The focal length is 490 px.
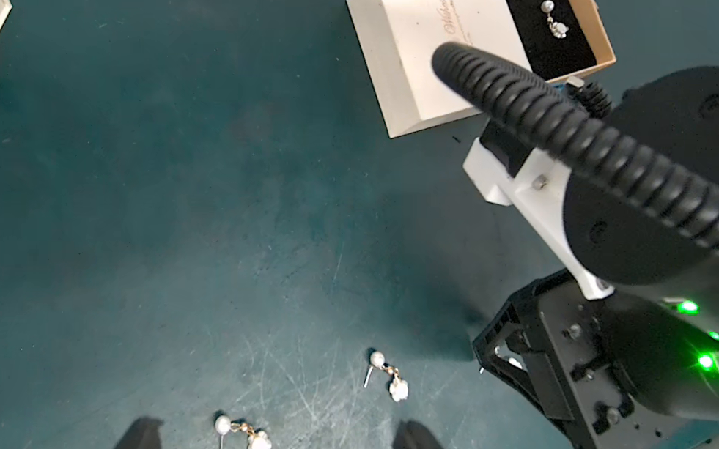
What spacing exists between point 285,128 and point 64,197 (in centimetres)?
12.6

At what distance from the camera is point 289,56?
29.2 centimetres

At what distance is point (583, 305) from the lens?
0.241 meters

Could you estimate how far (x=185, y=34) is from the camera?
265mm

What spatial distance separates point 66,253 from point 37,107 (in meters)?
0.072

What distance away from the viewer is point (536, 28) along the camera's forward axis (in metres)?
0.356

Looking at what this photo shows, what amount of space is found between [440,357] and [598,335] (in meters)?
0.096

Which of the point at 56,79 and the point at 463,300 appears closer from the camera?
the point at 56,79

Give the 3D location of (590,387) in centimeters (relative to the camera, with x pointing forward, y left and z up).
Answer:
(23.0, -9.2, -6.1)

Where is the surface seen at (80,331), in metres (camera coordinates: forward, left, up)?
(0.226, 0.136, -0.049)

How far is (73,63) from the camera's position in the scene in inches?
9.29

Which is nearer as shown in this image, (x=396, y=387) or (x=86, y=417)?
(x=86, y=417)

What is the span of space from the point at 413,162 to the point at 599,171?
0.211m

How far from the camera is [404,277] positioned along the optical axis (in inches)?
12.13

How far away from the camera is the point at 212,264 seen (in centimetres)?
25.8

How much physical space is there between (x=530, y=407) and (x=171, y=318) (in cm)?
22.4

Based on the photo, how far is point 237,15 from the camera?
28.0cm

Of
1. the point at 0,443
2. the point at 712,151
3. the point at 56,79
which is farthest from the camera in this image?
the point at 56,79

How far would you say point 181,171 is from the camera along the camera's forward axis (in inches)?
10.06

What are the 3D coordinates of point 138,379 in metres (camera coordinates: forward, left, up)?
(0.236, 0.110, -0.071)

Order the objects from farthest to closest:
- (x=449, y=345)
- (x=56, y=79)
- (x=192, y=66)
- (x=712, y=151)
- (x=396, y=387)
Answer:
1. (x=449, y=345)
2. (x=396, y=387)
3. (x=192, y=66)
4. (x=56, y=79)
5. (x=712, y=151)

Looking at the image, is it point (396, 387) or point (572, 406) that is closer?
point (572, 406)

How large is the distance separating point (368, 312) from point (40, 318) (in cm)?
17.3
